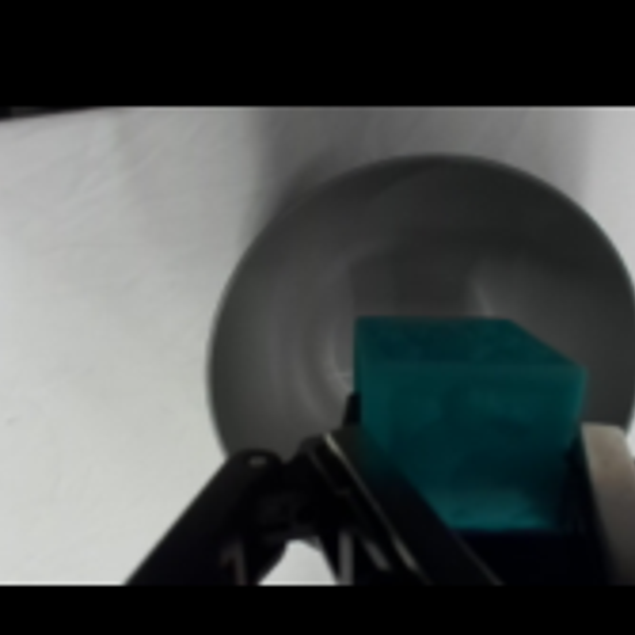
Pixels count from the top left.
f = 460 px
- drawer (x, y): Not in the image.
- measured depth of pixel (393, 127): 22.3 cm.
- the grey bowl at (298, 321) z distance from camera: 23.6 cm.
- pixel (389, 264) depth: 23.2 cm.
- blue cube pixel: (465, 420)
